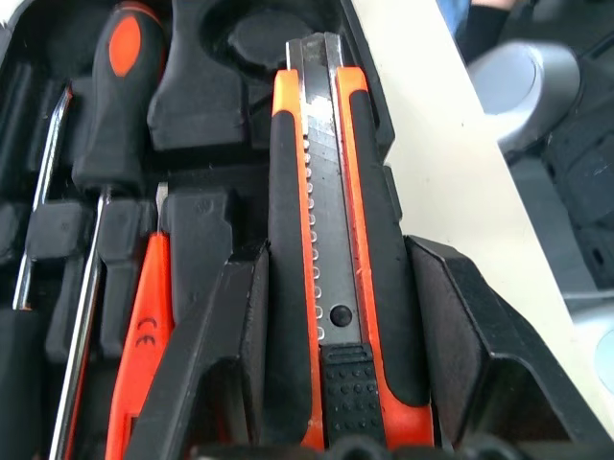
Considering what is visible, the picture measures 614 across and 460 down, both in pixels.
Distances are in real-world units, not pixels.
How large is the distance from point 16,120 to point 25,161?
0.057 feet

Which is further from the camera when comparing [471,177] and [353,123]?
[471,177]

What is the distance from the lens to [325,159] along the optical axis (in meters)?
0.102

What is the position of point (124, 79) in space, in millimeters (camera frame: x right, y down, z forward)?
(-67, -56, 137)

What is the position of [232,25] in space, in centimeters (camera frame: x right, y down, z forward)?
(-3.2, -8.8, 16.1)

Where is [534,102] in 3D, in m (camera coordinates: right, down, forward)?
(0.187, -0.106, 0.307)

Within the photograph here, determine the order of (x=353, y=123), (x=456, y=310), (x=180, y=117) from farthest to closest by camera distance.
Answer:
1. (x=180, y=117)
2. (x=353, y=123)
3. (x=456, y=310)

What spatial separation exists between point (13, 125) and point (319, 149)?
11.7 centimetres

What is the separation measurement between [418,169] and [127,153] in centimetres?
10.6

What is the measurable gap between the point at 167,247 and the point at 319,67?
72 millimetres

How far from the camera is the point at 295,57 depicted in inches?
4.60

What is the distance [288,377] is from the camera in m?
0.074

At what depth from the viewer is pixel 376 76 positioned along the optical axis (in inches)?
5.20

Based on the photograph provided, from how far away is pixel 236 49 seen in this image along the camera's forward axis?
0.499 ft

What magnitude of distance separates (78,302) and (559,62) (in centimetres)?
37.3

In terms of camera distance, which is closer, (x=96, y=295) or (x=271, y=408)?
(x=271, y=408)

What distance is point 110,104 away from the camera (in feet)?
0.426

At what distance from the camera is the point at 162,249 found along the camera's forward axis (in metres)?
0.112

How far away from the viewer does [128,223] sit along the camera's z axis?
11.4 cm

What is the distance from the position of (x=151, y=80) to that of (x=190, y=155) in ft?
0.116

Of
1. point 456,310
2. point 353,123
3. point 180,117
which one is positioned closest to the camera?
point 456,310

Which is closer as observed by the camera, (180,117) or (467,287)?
(467,287)

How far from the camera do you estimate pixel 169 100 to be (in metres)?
0.131
